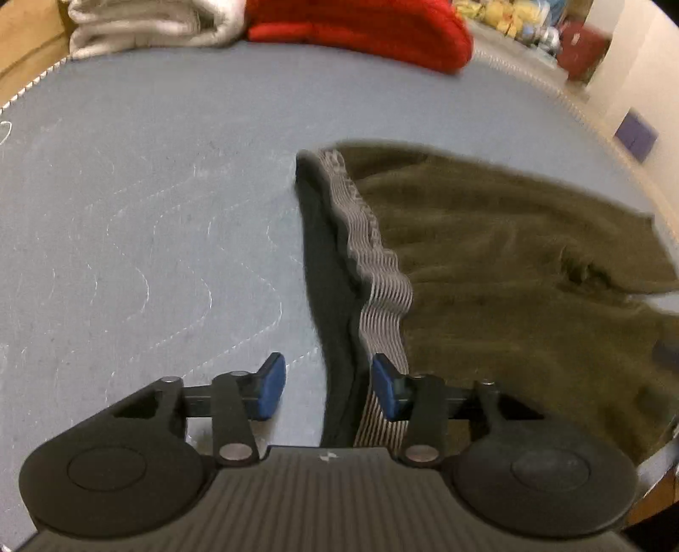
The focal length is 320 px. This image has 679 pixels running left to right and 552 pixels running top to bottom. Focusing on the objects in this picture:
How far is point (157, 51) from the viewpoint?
1.724 ft

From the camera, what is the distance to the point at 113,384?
176 millimetres

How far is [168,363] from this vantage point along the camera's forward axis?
195 mm

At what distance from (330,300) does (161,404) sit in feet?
0.550

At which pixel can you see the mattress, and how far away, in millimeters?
(148, 191), 275 millimeters

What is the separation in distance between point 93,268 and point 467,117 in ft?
2.105

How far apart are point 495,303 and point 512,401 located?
0.188m

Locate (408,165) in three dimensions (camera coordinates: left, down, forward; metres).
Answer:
(-0.083, -0.132, 0.325)

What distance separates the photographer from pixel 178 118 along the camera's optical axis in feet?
1.164

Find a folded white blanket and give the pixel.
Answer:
[148,21]

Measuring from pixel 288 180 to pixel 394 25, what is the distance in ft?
1.981

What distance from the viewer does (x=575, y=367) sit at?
23.9cm

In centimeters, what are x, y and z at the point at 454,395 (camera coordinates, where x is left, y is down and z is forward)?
(-4.0, 3.6, 9.5)

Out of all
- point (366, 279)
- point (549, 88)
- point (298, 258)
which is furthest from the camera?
point (549, 88)

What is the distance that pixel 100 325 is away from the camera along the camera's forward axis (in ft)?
0.642

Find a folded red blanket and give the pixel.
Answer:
(361,25)

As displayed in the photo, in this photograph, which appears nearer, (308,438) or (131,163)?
(308,438)

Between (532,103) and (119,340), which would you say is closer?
(119,340)

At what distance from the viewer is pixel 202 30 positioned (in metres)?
0.513

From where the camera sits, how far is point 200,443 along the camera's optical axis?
16.5cm
